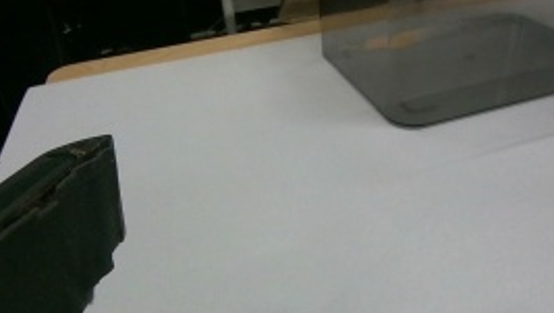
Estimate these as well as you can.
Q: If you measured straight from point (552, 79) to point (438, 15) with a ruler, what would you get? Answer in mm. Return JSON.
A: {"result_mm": 121}
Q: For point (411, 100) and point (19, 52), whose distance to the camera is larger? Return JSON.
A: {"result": "point (19, 52)"}
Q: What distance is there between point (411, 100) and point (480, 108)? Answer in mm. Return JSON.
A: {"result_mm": 57}
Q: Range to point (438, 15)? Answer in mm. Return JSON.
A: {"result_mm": 260}
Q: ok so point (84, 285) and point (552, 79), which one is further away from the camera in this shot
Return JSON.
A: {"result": "point (552, 79)"}
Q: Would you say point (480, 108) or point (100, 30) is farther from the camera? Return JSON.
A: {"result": "point (100, 30)"}
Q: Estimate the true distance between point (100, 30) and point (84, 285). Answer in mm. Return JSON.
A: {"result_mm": 1958}
